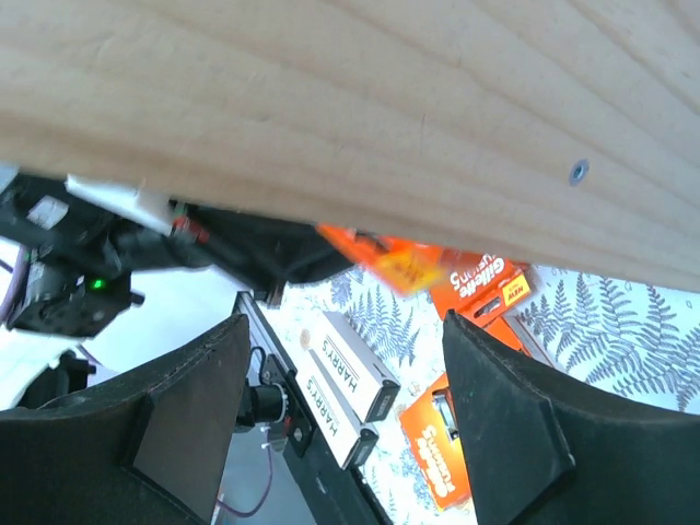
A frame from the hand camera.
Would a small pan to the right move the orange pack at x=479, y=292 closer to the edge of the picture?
no
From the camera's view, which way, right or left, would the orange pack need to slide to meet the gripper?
left
